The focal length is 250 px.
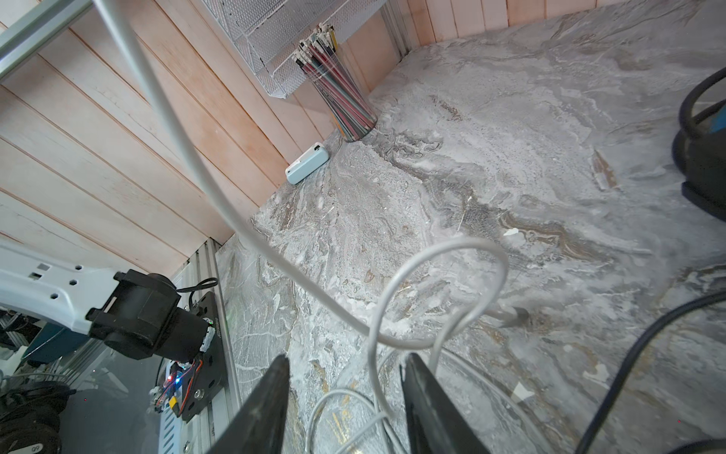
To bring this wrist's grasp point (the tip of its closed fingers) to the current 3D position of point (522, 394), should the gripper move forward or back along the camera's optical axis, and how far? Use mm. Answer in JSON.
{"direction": "forward", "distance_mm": 82}

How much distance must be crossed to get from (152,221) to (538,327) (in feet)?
2.381

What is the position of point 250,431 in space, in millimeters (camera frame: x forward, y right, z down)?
(59, -22, 45)

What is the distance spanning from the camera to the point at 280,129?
2.177 feet

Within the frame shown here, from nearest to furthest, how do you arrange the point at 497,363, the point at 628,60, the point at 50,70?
the point at 497,363
the point at 628,60
the point at 50,70

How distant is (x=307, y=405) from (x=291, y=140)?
58.6cm

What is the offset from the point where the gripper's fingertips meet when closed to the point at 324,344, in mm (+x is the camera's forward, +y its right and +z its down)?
(194, -22, 79)

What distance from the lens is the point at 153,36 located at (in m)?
0.493

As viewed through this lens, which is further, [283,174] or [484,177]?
[283,174]

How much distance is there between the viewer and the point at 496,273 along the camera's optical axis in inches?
9.06

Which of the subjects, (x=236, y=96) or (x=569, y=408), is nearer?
(x=569, y=408)

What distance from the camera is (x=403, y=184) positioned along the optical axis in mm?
376

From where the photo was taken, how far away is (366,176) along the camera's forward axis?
1.440 ft

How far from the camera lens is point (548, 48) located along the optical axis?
1.230 feet

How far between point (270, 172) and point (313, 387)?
54.2 cm

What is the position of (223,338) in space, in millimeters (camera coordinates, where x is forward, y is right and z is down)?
(392, -188, 169)

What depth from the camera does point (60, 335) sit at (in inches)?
26.76

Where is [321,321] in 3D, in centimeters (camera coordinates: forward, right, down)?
(30.8, -2.8, 11.3)

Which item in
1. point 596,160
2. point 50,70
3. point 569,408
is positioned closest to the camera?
point 569,408

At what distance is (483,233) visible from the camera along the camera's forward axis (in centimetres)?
26.1

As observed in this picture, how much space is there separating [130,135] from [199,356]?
44.9 cm

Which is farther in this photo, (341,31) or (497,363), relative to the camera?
(341,31)

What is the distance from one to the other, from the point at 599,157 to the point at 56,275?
22.83 inches

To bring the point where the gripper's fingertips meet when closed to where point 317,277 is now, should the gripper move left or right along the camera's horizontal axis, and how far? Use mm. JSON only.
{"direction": "left", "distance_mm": 39}

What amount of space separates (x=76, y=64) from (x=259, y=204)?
0.414 meters

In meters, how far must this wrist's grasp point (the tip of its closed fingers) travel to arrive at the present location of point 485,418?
0.154

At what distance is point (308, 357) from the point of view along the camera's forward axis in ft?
0.946
